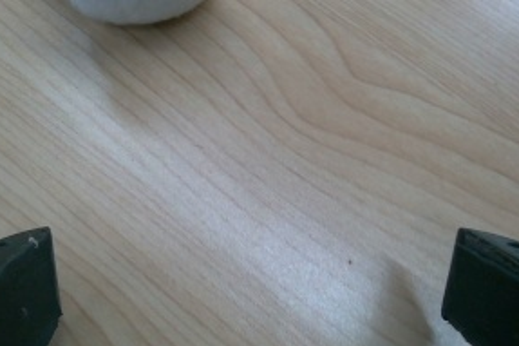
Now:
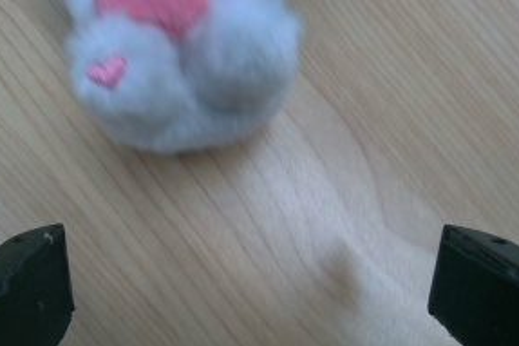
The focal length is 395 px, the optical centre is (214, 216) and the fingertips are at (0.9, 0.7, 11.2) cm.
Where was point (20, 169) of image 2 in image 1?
out of view
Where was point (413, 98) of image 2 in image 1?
out of view
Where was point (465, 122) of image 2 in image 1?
out of view
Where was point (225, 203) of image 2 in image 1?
[216, 97]
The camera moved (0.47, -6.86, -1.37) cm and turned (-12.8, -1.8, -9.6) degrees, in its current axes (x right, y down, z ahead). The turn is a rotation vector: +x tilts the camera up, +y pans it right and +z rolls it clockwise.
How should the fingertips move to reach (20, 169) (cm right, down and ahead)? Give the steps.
In image 1: out of view, so can't triangulate
Depth ≈ 12.6 cm
Right of the camera = (x − centre x) × depth ÷ focal length = (20 − 214) × 12.6 ÷ 395 = -6.2 cm
Down from the camera = (y − centre y) × depth ÷ focal length = (169 − 216) × 12.6 ÷ 395 = -1.5 cm
From the fingertips = (right, down, depth) − fingertips = (-6.2, -1.5, 12.6) − (0.9, 0.7, 11.2) = (-7.1, -2.2, 1.4) cm
Between the fingers? no
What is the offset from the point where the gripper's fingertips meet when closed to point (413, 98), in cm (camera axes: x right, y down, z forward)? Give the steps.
In image 1: out of view, so can't triangulate
Depth ≈ 13.1 cm
Right of the camera = (x − centre x) × depth ÷ focal length = (413 − 214) × 13.1 ÷ 395 = 6.6 cm
Down from the camera = (y − centre y) × depth ÷ focal length = (98 − 216) × 13.1 ÷ 395 = -3.9 cm
From the fingertips = (right, down, depth) − fingertips = (6.6, -3.9, 13.1) − (0.9, 0.7, 11.2) = (5.7, -4.6, 1.9) cm
Between the fingers? no
